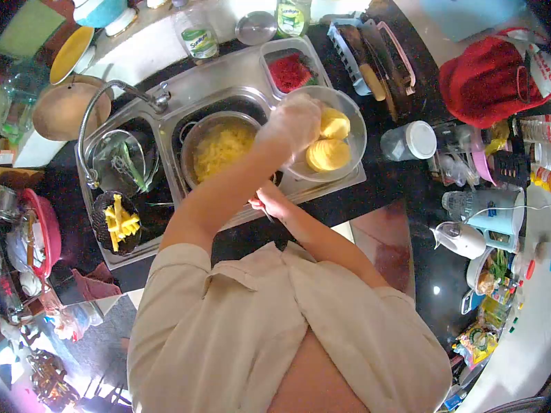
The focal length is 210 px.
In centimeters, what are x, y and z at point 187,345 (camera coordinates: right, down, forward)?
(-8.1, 12.7, 15.1)

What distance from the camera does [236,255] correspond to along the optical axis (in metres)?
0.513

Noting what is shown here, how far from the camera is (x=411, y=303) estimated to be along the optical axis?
0.264 metres

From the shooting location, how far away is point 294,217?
475mm

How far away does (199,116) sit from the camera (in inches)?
21.30

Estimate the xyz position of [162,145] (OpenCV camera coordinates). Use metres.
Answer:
(-0.322, -0.176, 0.527)

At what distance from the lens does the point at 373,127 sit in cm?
53.3

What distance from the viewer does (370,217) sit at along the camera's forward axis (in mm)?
1155

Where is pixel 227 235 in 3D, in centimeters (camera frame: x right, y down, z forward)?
(-11.8, 7.2, 51.1)

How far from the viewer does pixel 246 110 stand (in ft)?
1.797

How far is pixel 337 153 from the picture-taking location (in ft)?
1.315

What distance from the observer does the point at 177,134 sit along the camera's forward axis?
551 mm
